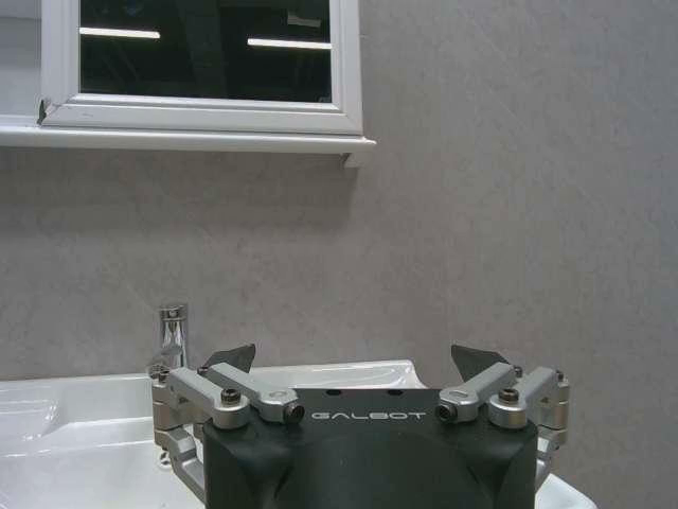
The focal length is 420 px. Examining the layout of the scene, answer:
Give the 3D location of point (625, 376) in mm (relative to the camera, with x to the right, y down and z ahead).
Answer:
(602, 246, 842)

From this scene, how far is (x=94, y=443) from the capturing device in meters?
0.584

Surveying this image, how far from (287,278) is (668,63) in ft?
3.127

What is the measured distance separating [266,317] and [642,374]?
78.2 centimetres

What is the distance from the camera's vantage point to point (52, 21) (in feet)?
1.976

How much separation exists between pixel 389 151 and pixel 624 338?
0.624m

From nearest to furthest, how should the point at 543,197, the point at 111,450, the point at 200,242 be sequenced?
the point at 111,450
the point at 200,242
the point at 543,197

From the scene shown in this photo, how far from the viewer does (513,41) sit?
2.768 ft

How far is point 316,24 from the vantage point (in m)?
0.694

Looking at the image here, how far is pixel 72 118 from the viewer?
0.596 m

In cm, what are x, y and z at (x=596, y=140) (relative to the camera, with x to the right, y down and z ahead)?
(55.4, -24.8, 86.0)

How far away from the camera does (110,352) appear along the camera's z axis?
0.694 metres

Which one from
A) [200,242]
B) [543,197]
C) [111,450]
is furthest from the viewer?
[543,197]

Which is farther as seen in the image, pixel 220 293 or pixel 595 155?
pixel 595 155

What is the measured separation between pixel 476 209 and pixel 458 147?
0.415ft

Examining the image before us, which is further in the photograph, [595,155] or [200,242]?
[595,155]

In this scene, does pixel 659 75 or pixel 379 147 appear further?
pixel 659 75

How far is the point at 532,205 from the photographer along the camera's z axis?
2.726 ft

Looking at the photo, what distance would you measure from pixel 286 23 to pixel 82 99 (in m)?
0.344

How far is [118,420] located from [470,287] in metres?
0.663

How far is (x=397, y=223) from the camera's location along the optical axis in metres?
0.786

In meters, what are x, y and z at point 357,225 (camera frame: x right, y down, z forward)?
(0.043, -0.061, 0.774)

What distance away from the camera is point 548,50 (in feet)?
2.805
